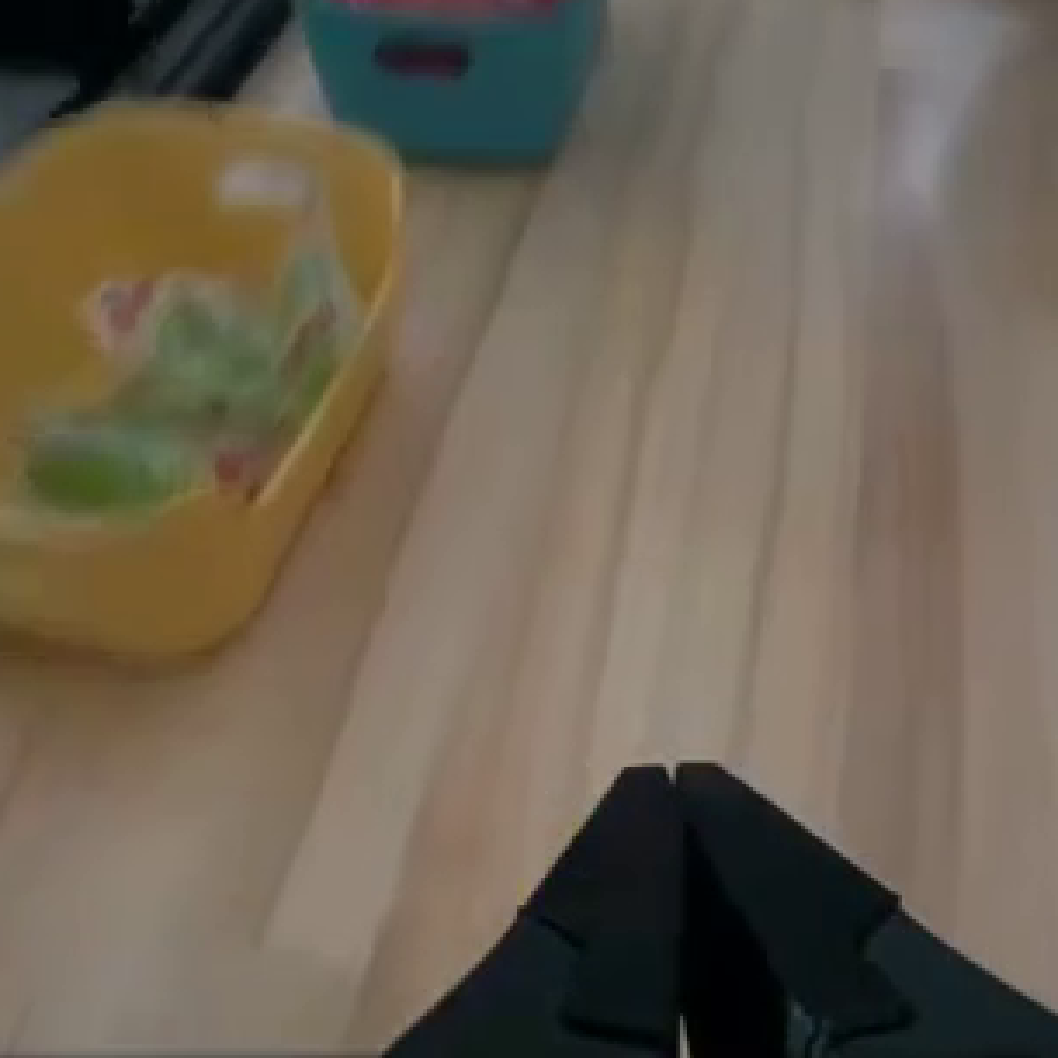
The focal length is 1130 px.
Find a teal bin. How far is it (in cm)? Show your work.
Position in the image: (456, 81)
Opposite edges: (317, 76), (587, 76)
Size in pixels = 587 - 317 = 270 px
Real size: about 9.5 cm
Distance = focal length * real size / size in pixels = 1130 * 9.5 / 270 = 39.8 cm
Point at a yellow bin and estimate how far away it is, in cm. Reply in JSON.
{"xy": [109, 209], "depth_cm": 32.3}
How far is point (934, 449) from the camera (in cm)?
31.9
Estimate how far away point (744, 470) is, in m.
0.31
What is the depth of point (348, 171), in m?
0.30
